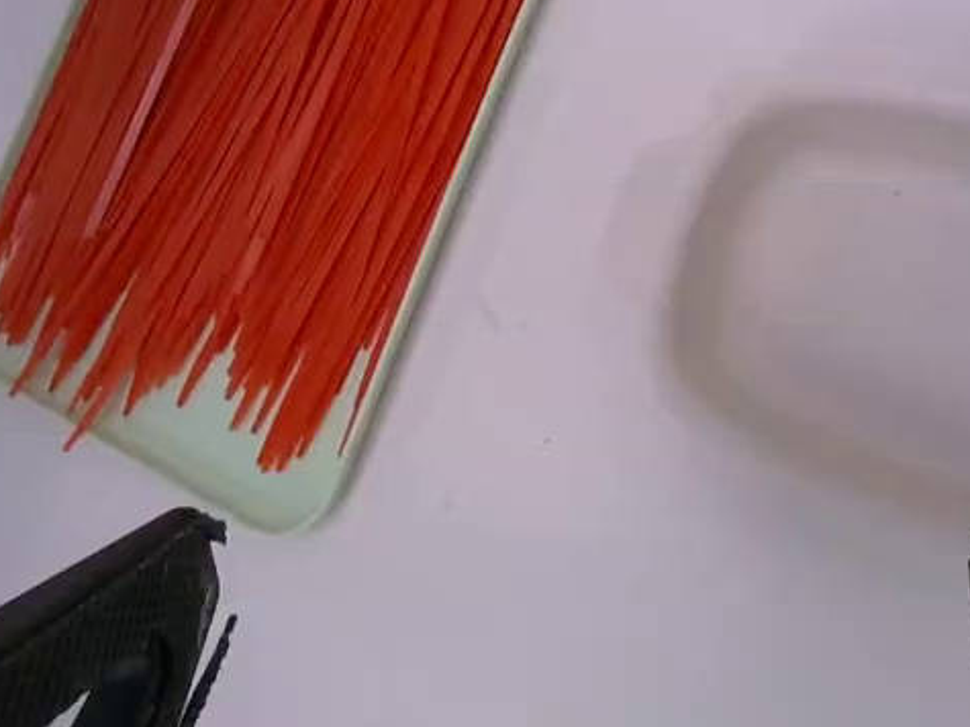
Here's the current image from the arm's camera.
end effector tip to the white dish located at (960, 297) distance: 9.6 in
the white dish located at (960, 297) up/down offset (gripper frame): 2.8 in down
